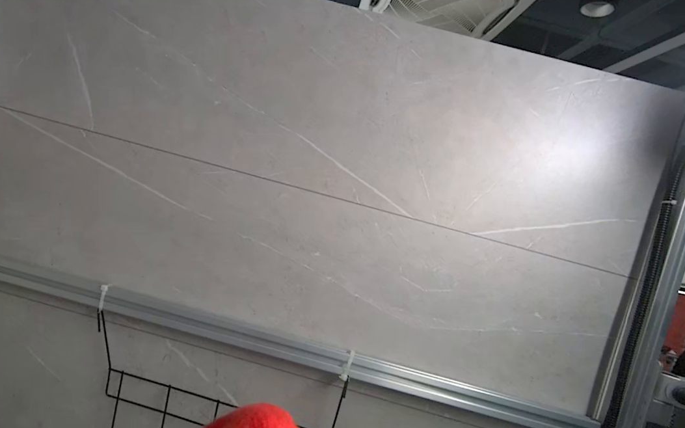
Would you say pixel x=0, y=249 or pixel x=641, y=125 is farther from the camera? -> pixel x=641, y=125
I want to know how far pixel x=610, y=170 is from the camera. -> around 68.8 cm
the camera and pixel x=172, y=333 less than 30 cm apart? Return a boolean. -> false
Depth reading at pixel x=255, y=265? -> around 62.9 cm
